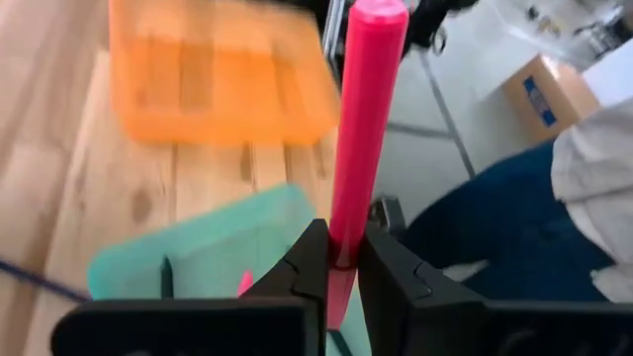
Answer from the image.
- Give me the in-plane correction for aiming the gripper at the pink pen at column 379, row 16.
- 0.1 centimetres to the right, then 6.3 centimetres up
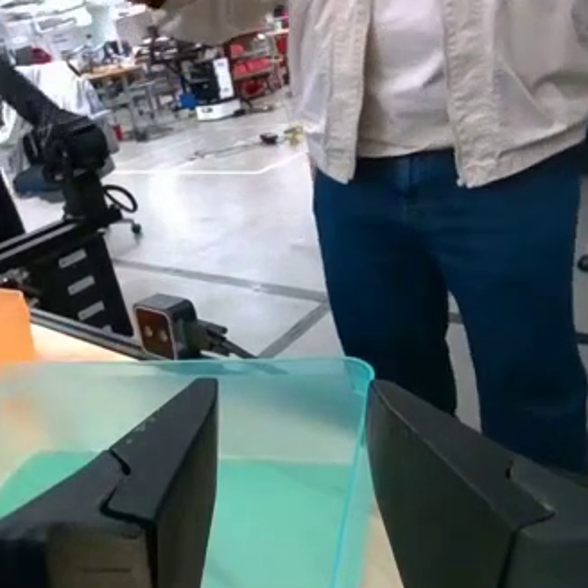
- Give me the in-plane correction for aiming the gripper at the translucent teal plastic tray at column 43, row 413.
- 15.2 centimetres to the left, then 14.8 centimetres down
